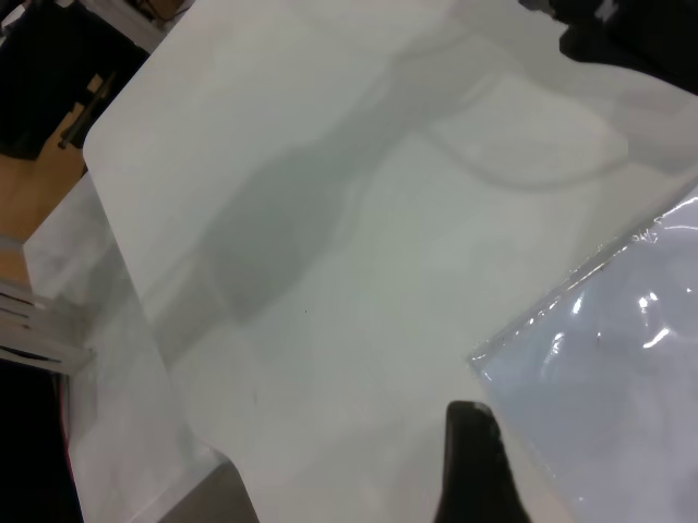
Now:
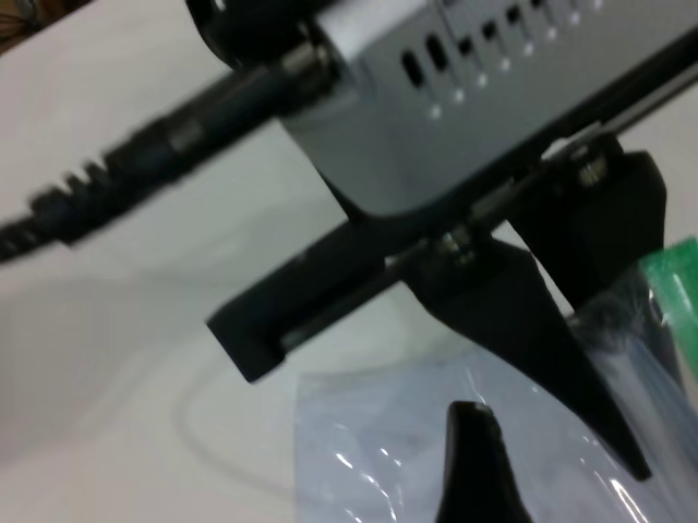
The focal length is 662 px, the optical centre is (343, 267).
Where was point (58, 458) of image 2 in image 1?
[336, 333]
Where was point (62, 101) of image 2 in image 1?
[251, 50]
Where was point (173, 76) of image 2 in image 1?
[339, 0]
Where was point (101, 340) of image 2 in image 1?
[343, 240]
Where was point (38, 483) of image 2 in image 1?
[326, 353]
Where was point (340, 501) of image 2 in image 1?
[576, 326]
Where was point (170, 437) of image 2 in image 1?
[419, 302]
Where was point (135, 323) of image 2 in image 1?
[366, 221]
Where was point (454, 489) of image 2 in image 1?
on the gripper
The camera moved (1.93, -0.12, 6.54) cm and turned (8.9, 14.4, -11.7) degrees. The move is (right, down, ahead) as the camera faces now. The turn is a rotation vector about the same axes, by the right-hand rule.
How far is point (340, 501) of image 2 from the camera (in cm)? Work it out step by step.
Match in image 1: (576, 326)
Lens distortion: small
With the camera's turn undone = (576, 326) rotated by (-8.9, -14.4, 11.7) degrees = (379, 455)
Parallax in y = 455 − 501 = -46 px
Pixels from centre = 455 − 267 = 188 px
Depth = (focal length × move down − pixels from centre × move ahead) ÷ parallax = (662 × (-0.12) − 188 × 6.54) ÷ (-46) = (-79.44 − 1229.52) ÷ (-46) = -1308.96 ÷ (-46) = 28.5 cm
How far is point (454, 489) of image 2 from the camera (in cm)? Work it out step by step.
Match in image 1: it moves with the camera, so can't triangulate
Depth ≈ 9.3 cm
